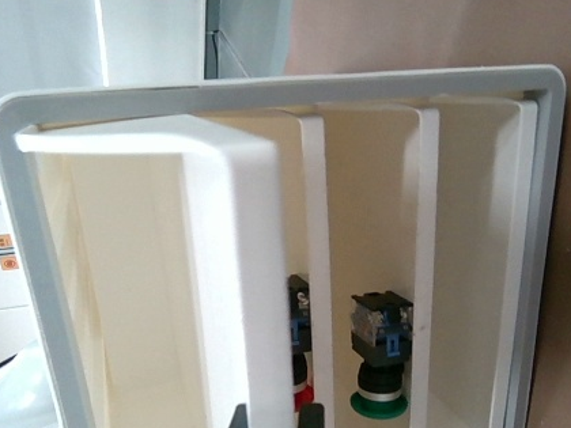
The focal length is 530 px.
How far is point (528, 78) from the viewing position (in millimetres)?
285

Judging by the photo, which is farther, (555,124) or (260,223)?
(555,124)

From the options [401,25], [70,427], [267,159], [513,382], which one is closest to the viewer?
[267,159]

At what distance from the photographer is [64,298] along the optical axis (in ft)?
0.764

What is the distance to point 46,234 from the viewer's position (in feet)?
0.732

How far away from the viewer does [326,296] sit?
0.282 meters

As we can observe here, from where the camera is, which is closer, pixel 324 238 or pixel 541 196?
pixel 324 238

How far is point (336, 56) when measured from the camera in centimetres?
58.9

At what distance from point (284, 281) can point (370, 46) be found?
43.4 centimetres

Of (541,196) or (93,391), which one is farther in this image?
(541,196)

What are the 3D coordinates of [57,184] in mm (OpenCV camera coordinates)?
(-114, -15, 271)

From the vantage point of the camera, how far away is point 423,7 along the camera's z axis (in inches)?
16.92

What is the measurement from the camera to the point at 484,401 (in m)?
0.357

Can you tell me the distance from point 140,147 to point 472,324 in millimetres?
282

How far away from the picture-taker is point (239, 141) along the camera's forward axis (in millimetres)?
125

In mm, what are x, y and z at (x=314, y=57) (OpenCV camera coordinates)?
(36, -186, 646)

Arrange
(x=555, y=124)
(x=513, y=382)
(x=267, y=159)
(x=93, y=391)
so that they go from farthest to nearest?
(x=513, y=382) → (x=555, y=124) → (x=93, y=391) → (x=267, y=159)

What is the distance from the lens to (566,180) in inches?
12.16

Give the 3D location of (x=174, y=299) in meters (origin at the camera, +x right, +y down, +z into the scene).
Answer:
(-0.085, 0.066, 0.406)

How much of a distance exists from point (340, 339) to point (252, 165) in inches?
9.84

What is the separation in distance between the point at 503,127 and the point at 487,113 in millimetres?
13

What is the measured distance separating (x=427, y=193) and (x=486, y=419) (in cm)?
18.4

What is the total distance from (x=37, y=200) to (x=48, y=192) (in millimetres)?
18
